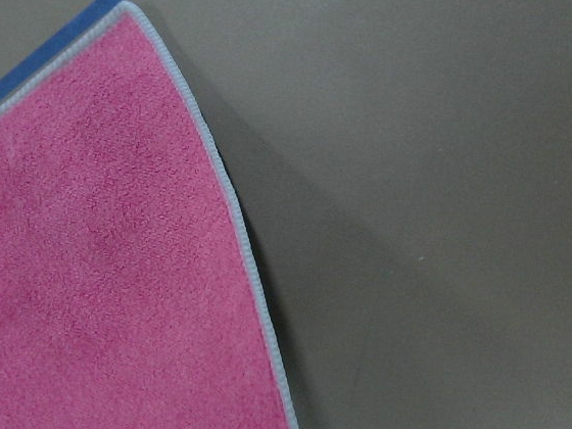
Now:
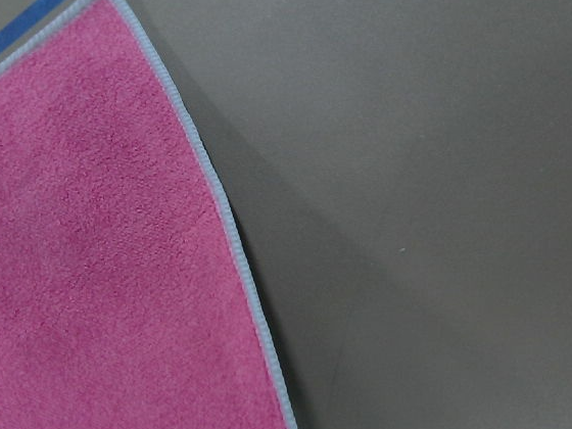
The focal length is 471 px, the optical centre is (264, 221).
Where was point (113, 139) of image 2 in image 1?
[138, 150]
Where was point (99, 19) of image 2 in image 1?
[127, 36]
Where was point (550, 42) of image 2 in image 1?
[563, 60]
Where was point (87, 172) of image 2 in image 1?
[114, 181]
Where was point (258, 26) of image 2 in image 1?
[281, 43]
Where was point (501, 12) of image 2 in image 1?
[515, 32]
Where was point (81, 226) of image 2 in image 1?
[108, 232]
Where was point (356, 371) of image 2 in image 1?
[375, 375]
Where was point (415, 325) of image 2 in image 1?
[432, 331]
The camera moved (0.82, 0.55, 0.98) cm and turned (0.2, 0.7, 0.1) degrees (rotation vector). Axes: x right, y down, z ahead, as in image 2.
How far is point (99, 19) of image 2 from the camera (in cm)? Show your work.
Same point in image 1: (127, 36)
Lens distortion: small
Corrected for the turn = (127, 36) rotated by (-0.2, -0.7, -0.1) degrees = (121, 37)
Shift in x = 121 - 99 = 22 px
Pixels from centre = 121 - 264 = -143 px
Depth = (focal length * move right - pixels from centre * move ahead) / shift = (471 * 0.82 - (-143) * 0.98) / 22 = (386.22 - (-140.14)) / 22 = 526.36 / 22 = 23.9 cm
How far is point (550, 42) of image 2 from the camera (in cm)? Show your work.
Same point in image 1: (563, 60)
Lens distortion: small
Corrected for the turn = (563, 60) rotated by (-0.2, -0.7, -0.1) degrees = (554, 63)
Shift in y = 63 - 42 = 21 px
Pixels from centre = 63 - 221 = -158 px
Depth = (focal length * move down - pixels from centre * move ahead) / shift = (471 * 0.55 - (-158) * 0.98) / 21 = (259.05 - (-154.84)) / 21 = 413.89 / 21 = 19.7 cm
